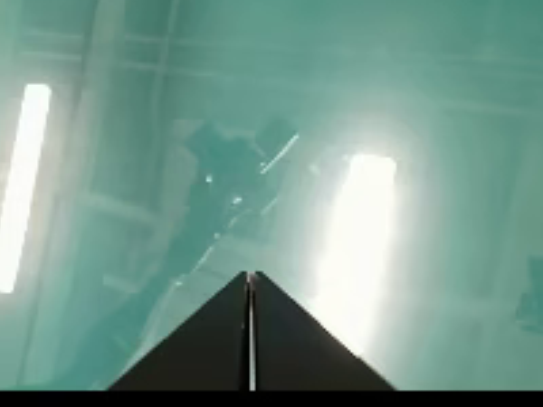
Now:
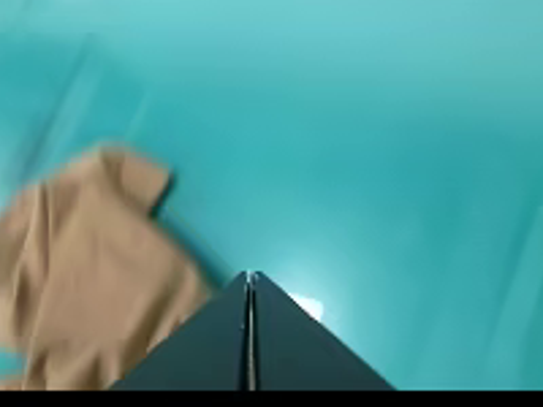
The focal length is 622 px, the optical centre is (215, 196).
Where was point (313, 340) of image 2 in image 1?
on the gripper
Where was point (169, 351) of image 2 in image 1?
on the gripper
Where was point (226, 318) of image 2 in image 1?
on the gripper
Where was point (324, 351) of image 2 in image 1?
on the gripper
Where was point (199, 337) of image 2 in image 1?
on the gripper
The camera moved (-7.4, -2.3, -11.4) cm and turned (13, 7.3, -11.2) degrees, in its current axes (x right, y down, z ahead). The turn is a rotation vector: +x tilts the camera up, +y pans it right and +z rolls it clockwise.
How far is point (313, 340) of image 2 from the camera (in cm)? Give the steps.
Same point in image 1: it moves with the camera, so can't triangulate
Depth by eye: about 12.4 cm
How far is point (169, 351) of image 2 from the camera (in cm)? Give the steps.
Same point in image 1: it moves with the camera, so can't triangulate
Depth by eye: about 11.9 cm
